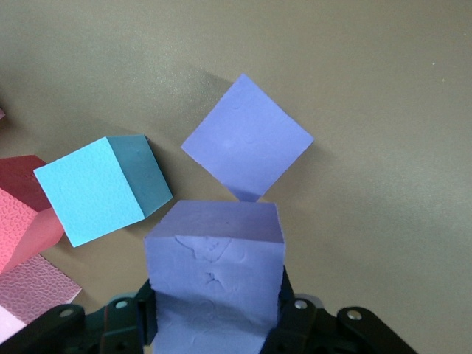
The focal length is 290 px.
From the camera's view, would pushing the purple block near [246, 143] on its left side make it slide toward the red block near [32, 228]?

no

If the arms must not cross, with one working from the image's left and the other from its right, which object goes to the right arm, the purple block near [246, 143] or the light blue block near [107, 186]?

the purple block

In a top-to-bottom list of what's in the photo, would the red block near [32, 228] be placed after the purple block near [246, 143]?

yes

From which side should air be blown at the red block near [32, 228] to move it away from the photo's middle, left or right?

right

